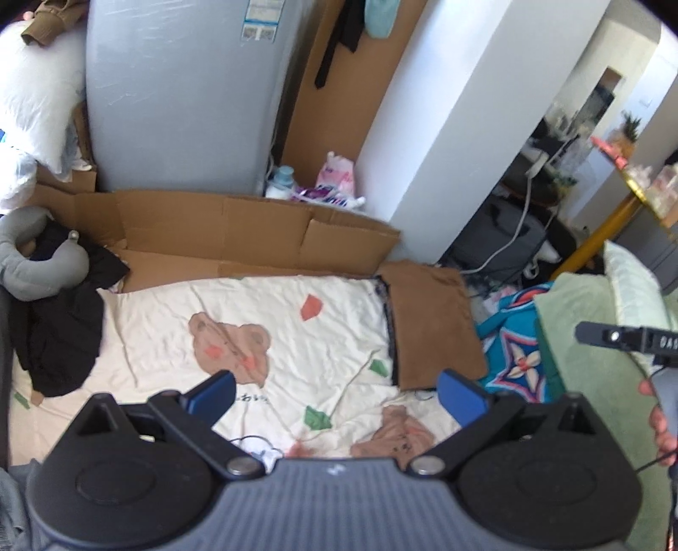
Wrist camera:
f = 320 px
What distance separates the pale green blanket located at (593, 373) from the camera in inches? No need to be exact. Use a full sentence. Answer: The pale green blanket located at (593, 373) sits 17 inches from the camera.
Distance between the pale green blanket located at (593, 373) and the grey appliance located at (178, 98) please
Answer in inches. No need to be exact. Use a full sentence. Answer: The 3D distance between the pale green blanket located at (593, 373) and the grey appliance located at (178, 98) comes to 38 inches.
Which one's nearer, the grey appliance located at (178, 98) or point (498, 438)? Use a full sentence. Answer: Of point (498, 438) and the grey appliance located at (178, 98), the one nearer the lens is point (498, 438).
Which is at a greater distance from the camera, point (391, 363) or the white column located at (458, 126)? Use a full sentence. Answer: Of the two, point (391, 363) and the white column located at (458, 126), the farther is point (391, 363).
